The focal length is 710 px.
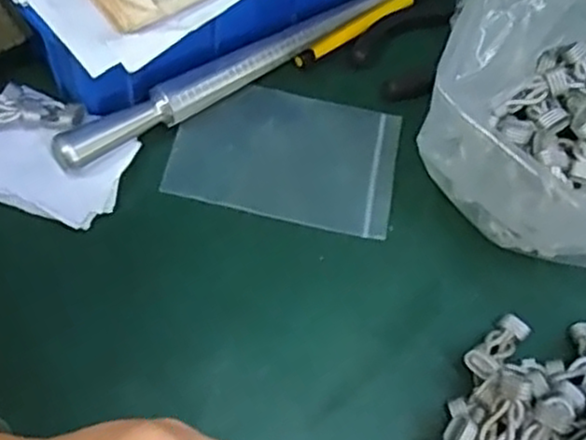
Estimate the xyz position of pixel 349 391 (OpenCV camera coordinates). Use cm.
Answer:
(2.7, 8.3, 34.2)

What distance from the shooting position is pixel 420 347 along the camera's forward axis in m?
0.357

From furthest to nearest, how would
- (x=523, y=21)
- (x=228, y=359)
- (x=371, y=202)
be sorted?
(x=371, y=202), (x=228, y=359), (x=523, y=21)

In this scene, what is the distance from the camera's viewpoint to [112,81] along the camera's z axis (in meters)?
0.368

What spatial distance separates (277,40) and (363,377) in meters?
0.193

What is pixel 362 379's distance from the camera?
34.6cm

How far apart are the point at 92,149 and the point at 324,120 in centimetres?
13.2

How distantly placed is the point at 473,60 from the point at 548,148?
77 millimetres

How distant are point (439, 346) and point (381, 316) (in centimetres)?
3.3

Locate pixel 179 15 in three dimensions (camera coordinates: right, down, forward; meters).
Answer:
(-0.050, -0.091, 0.313)

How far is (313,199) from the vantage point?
1.262ft

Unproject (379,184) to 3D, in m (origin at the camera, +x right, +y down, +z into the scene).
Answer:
(0.047, -0.019, 0.388)

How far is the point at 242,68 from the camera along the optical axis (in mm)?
390

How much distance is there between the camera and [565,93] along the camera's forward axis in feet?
1.221

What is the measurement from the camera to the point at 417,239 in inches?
14.95

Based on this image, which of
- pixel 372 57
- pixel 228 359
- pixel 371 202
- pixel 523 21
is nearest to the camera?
pixel 523 21

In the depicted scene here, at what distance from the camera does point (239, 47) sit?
15.57 inches

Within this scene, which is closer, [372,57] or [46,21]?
[46,21]

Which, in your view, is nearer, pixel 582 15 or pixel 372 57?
pixel 582 15

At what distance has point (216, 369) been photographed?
335 mm

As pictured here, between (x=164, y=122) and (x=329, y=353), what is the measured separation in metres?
0.149

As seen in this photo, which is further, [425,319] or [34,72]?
[34,72]

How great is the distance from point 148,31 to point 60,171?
0.300 feet
